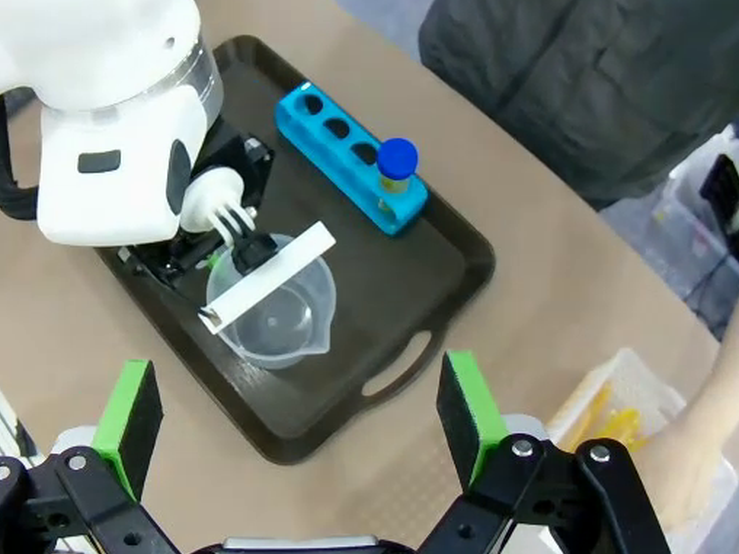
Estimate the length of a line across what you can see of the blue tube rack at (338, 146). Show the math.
True size ≈ 17.3 cm
Edge pixels: (287, 95), (413, 217)
Size in pixels = √((413 - 287)² + (217 - 95)²) = 175 px
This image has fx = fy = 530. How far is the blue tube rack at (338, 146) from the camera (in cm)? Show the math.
Depth = focal length × true size / size in pixels = 530 × 17.3 / 175 = 52.4 cm
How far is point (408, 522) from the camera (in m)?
0.417
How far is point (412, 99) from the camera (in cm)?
58.0
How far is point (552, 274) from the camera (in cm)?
49.4
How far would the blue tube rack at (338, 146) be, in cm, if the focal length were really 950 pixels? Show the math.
Depth = focal length × true size / size in pixels = 950 × 17.3 / 175 = 93.9 cm
